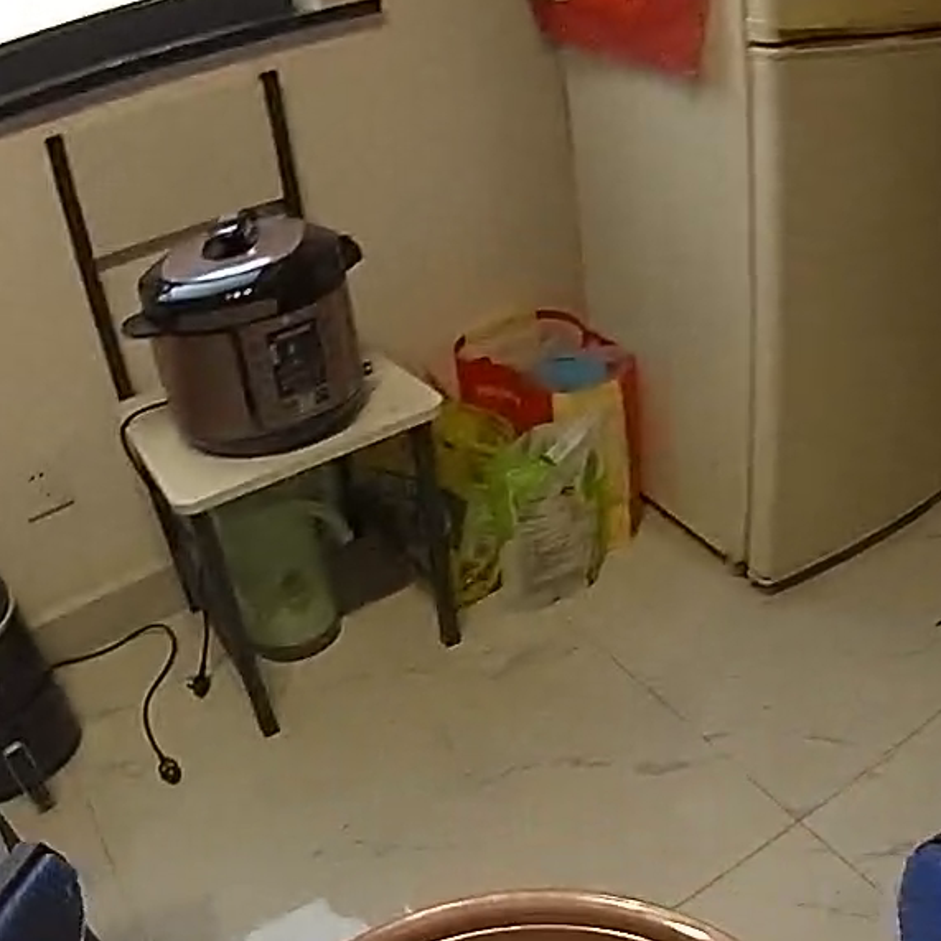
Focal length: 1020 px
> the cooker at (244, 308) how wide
I'd put it at 26.9 cm.
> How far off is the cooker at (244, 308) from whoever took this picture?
Close to 115.6 cm.
